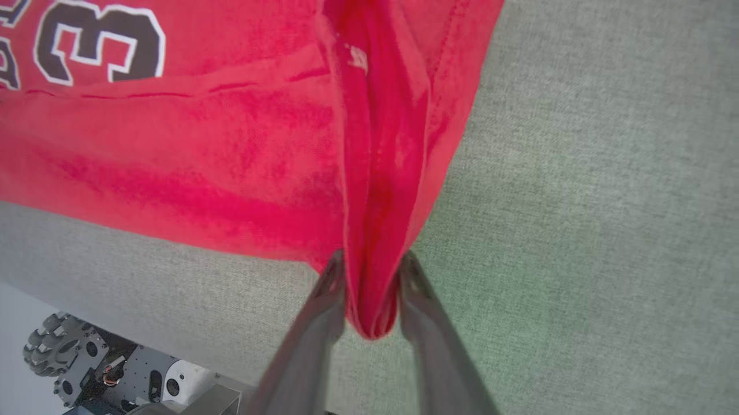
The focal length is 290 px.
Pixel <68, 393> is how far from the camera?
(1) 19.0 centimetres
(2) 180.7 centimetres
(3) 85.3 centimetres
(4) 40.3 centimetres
(4)

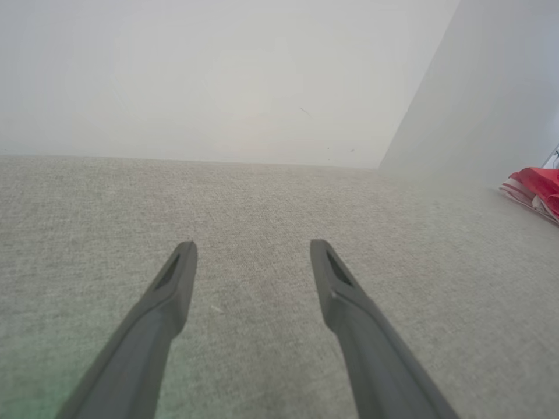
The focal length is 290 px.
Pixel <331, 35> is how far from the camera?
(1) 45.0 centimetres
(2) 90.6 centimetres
(1)

